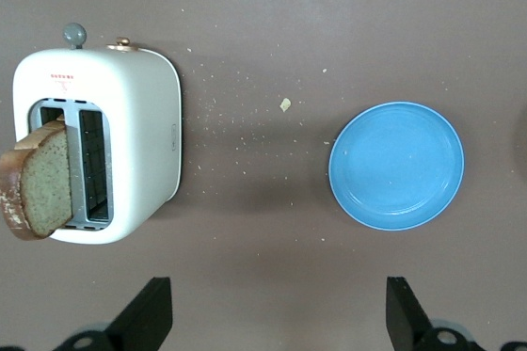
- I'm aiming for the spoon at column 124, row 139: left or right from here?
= Spoon not found.
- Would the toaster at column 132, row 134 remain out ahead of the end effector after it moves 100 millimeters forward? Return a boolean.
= True
